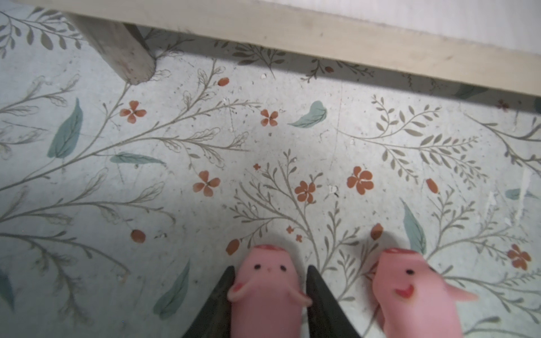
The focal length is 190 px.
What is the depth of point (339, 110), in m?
0.129
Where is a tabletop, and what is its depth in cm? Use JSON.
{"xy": [175, 140], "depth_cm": 11.4}
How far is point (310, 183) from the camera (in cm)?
11.5
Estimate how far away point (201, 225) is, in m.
0.104
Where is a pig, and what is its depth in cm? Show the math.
Location: (266, 295)
Endpoints: (228, 291), (302, 291)
Size in pixels = 302 - 228 = 74 px
Real size ~ 3.0 cm
Distance from the camera = focal length * real size / size in pixels = 190 * 3.0 / 74 = 7.7 cm
